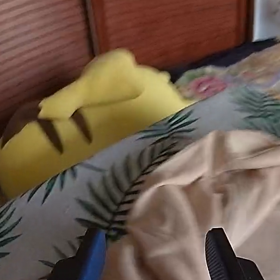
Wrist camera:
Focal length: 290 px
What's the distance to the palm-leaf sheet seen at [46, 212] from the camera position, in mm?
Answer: 238
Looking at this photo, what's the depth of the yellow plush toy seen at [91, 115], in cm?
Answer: 52.3
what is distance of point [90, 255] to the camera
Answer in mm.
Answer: 93
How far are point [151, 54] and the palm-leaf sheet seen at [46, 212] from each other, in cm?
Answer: 77.3
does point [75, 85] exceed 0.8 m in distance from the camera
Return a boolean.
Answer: false
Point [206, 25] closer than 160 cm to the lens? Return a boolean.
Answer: true
